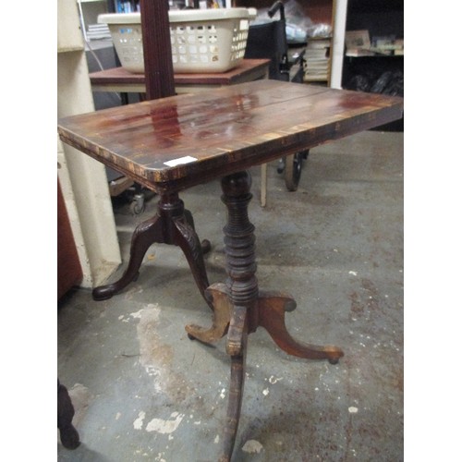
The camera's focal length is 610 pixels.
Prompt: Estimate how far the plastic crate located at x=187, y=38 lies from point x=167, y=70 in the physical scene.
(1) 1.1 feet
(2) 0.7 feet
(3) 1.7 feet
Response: (2)

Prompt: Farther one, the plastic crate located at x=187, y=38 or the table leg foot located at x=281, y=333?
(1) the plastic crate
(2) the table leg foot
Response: (1)

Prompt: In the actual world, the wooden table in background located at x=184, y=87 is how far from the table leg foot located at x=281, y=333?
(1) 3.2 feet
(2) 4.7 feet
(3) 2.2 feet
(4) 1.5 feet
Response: (1)

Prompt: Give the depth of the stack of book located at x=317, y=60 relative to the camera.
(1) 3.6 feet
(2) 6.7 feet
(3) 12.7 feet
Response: (3)

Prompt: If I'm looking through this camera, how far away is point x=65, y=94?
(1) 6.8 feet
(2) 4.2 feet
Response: (1)

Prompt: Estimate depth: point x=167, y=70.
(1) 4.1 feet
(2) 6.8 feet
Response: (2)

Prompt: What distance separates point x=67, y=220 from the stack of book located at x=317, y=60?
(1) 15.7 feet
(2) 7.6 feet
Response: (2)

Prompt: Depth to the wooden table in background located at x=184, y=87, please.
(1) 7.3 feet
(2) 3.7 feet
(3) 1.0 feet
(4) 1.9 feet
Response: (1)

